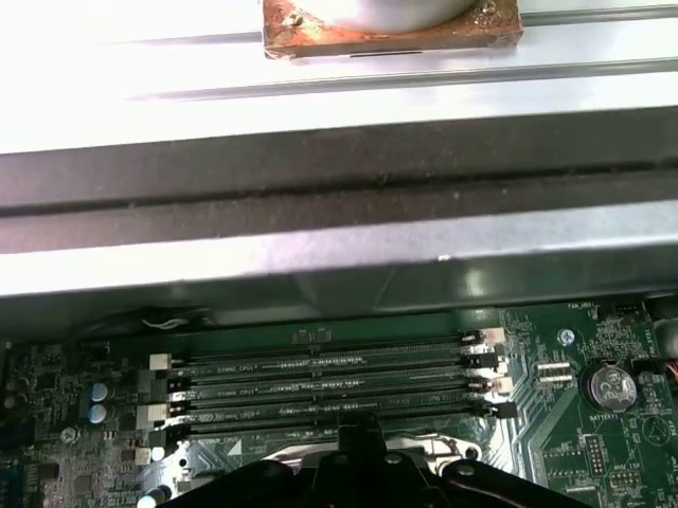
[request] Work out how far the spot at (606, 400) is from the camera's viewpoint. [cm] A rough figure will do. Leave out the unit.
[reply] 18
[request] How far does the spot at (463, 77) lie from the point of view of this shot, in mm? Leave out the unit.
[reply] 254
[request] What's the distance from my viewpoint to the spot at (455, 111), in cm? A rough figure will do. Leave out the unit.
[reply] 25
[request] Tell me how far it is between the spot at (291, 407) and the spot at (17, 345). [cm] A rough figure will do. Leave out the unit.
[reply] 13
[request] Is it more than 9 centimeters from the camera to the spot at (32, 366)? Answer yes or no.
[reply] yes
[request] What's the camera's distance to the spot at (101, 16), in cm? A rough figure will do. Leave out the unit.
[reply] 26
